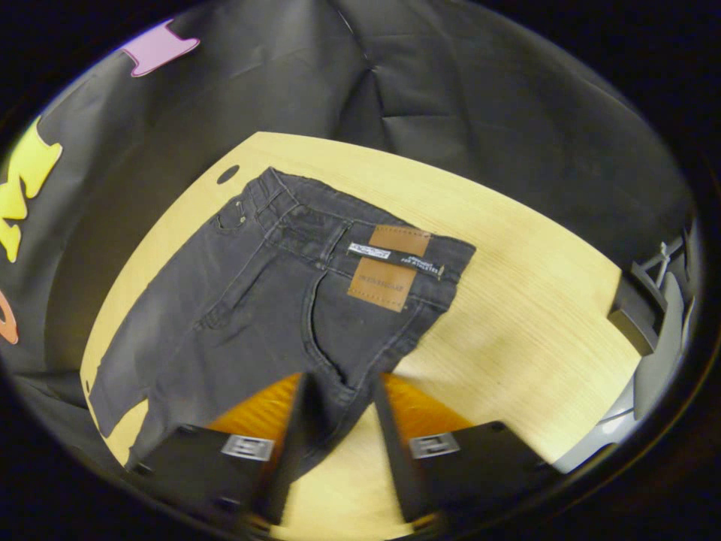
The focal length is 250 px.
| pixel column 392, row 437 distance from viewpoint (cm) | 7.4 |
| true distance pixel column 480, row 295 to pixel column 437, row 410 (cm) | 9.3 |
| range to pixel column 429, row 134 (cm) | 65.6 |
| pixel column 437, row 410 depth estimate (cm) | 8.9 |
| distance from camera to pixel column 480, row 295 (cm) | 15.0 |
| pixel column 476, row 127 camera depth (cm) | 54.4 |
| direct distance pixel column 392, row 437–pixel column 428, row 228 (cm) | 16.7 |
